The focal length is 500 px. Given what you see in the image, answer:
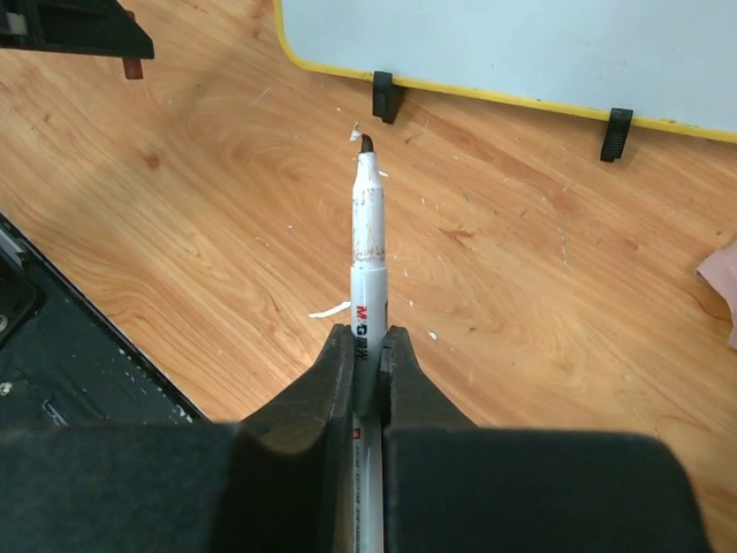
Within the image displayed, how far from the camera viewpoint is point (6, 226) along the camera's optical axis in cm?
43.5

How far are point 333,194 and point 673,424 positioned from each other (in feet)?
0.873

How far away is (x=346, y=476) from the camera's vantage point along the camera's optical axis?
77 mm

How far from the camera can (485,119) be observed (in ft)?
1.174

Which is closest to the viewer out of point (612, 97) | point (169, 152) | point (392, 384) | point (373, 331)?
point (392, 384)

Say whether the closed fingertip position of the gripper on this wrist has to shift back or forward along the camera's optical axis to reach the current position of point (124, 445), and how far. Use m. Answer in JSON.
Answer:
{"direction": "back", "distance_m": 0.115}

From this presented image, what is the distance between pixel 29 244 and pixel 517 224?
15.57 inches

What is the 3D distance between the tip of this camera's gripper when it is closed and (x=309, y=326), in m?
0.201

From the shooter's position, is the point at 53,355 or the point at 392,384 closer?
the point at 392,384

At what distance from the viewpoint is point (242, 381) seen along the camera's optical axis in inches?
13.58

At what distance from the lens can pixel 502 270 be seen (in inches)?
12.72

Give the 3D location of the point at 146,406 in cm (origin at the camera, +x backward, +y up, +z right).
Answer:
(-35.6, -9.1, -15.6)

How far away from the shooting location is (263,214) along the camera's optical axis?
1.245 ft

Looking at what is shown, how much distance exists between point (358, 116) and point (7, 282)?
1.010 feet

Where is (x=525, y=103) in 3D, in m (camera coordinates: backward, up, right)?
(-0.324, 0.116, 0.105)

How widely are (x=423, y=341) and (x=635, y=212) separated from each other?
16.2 centimetres

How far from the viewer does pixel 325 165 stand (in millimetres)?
378

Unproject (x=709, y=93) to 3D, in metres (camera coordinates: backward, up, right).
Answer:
(-0.277, 0.107, 0.201)

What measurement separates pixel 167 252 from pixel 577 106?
1.029ft

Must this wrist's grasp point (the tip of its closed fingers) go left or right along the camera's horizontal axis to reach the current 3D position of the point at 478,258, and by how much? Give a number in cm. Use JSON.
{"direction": "right", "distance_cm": 7.2}

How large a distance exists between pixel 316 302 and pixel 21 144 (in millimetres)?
330

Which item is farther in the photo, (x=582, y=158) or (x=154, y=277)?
(x=154, y=277)

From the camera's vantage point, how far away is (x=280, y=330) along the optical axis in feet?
1.146

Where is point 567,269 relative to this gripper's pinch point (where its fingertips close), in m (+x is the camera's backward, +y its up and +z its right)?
(-0.164, 0.023, 0.126)

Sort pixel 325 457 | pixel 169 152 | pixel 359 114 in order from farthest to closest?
pixel 169 152 → pixel 359 114 → pixel 325 457

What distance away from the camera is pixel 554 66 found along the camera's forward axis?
0.304m
